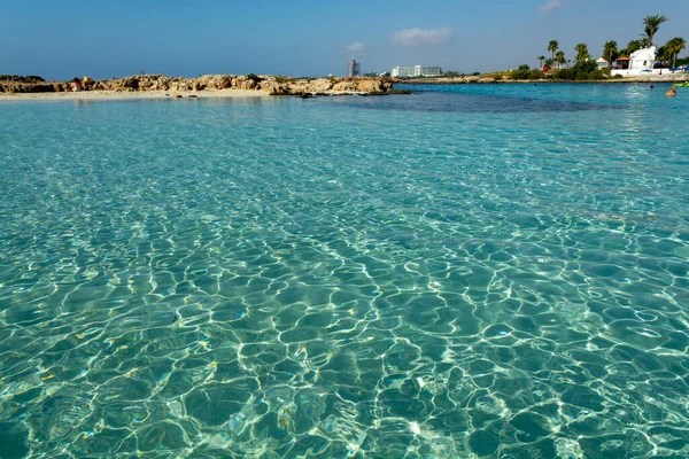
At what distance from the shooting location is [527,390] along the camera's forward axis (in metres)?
4.43

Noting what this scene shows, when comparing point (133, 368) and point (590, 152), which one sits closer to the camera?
point (133, 368)

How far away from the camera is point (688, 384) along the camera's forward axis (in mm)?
4453

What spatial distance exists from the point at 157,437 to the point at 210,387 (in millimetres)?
722

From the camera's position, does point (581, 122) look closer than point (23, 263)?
No

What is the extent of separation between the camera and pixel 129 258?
7.65 metres

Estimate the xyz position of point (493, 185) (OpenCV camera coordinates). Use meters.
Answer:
(4.08, -1.21, 12.16)

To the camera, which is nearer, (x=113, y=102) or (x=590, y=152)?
(x=590, y=152)

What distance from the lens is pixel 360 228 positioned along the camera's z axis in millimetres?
8977

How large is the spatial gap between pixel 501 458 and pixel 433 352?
152 cm

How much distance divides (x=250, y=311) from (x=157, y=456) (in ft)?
7.95

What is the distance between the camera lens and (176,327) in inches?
221

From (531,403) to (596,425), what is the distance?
1.82 ft

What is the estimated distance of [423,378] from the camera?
4645mm

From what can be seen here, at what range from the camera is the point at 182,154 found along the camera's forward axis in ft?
58.0

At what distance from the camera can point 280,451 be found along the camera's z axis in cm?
378

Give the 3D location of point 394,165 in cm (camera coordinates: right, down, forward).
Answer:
(169, -215, 1497)

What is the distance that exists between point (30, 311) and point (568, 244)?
856 cm

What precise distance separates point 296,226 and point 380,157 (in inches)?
318

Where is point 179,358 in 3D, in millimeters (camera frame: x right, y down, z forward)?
(-1867, 1464, 5020)

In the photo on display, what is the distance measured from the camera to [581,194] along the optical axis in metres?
11.0

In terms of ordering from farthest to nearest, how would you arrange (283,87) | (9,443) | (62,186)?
1. (283,87)
2. (62,186)
3. (9,443)

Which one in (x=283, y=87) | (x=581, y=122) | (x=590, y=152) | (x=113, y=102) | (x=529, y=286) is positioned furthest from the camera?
(x=283, y=87)
